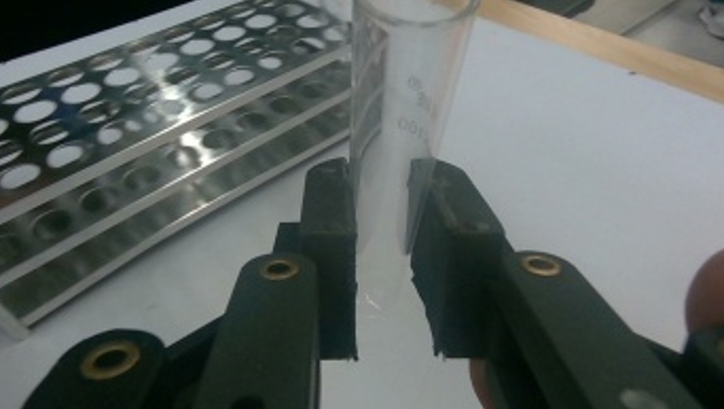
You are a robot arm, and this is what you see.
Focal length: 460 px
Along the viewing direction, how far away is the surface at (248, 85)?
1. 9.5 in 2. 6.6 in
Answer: 1. 9.5 in
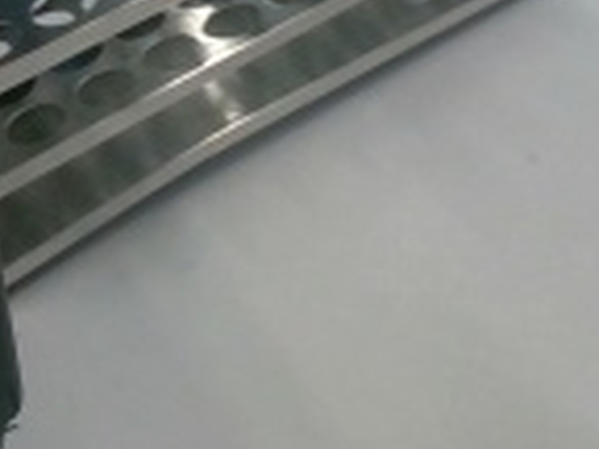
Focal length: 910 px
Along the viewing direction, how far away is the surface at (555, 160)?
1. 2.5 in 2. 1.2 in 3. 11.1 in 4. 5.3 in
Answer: 3. 11.1 in
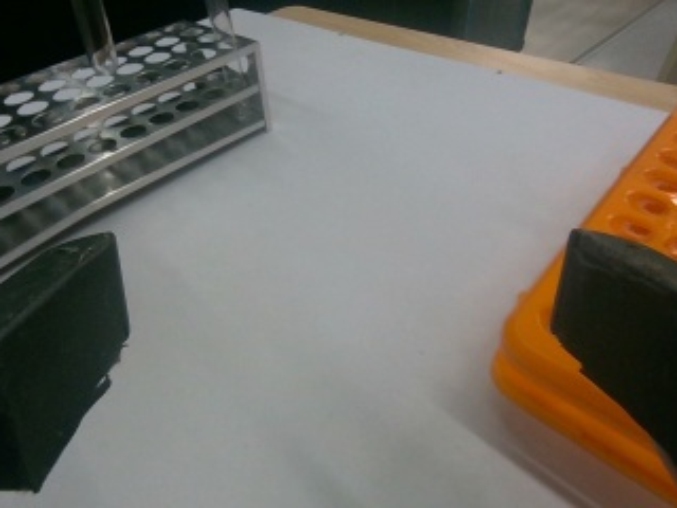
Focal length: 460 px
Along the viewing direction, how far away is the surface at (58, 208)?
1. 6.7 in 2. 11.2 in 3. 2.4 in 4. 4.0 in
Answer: 2. 11.2 in
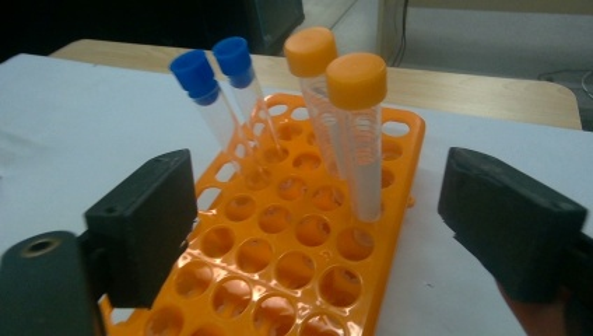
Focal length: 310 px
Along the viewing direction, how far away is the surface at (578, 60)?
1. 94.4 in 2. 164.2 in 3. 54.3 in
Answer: 3. 54.3 in
